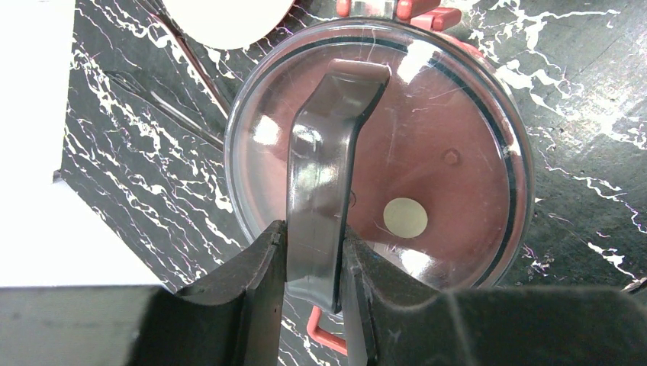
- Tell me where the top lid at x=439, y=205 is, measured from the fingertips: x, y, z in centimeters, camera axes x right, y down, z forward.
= (5.5, -0.9, -0.6)
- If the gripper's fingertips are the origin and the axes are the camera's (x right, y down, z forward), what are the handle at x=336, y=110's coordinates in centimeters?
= (0.9, -4.3, -4.0)
